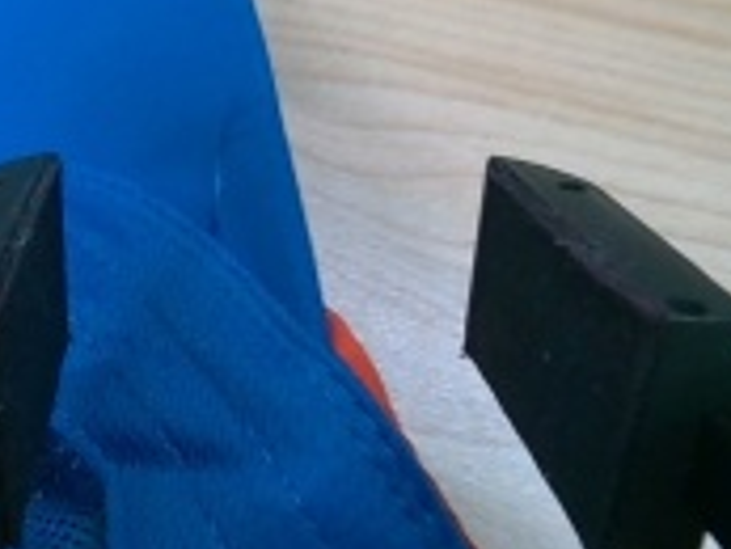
Relative to the camera, pixel x=635, y=99 sits at a depth of 16.8 centimetres.
Pixel x=133, y=483 and pixel x=526, y=529 are 6.6 centimetres apart.
Out of pixel x=458, y=238 and pixel x=314, y=390, the one further from the camera is pixel x=458, y=238.
Between pixel x=226, y=458 and pixel x=179, y=111, the greater distance from the camera belongs to pixel x=179, y=111.
Taking depth into account, pixel x=179, y=111 and pixel x=314, y=390 are 6.7 centimetres apart.
